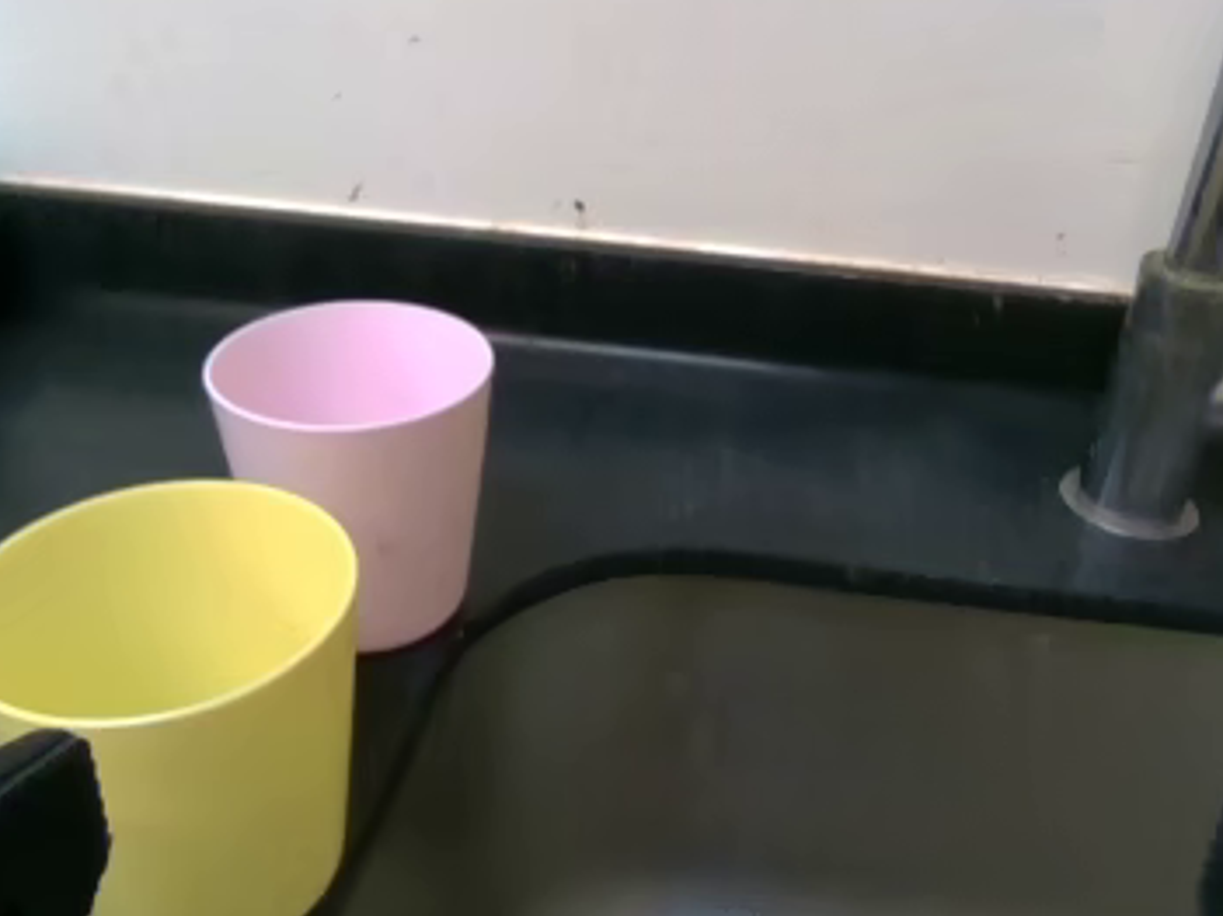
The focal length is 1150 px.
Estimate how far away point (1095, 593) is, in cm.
37.7
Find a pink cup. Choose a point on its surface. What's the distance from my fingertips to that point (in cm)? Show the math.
Where the fingertips would meet: at (656, 823), depth ≈ 9.7 cm
Pink cup: at (346, 384), depth ≈ 34.4 cm
Ahead = object depth - fingertip depth = 34.4 - 9.7 = 24.7 cm
Right of the fingertips ≈ -9.3 cm
Down from the fingertips ≈ -4.5 cm
Distance = √(ahead² + right² + down²) = √(24.7² + (-9.3)² + (-4.5)²) = 26.8 cm
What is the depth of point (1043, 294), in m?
0.489
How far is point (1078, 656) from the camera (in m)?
0.383
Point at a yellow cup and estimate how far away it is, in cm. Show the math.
Position in the image: (151, 632)
Opposite edges: (93, 500), (309, 905)
Size in pixels = √((309 - 93)² + (905 - 500)²) = 459 px
Physical size ≈ 10.2 cm
Distance from the camera = focal length · physical size / size in pixels = 1150 · 10.2 / 459 = 25.6 cm
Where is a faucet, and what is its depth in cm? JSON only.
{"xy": [1196, 384], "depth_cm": 38.2}
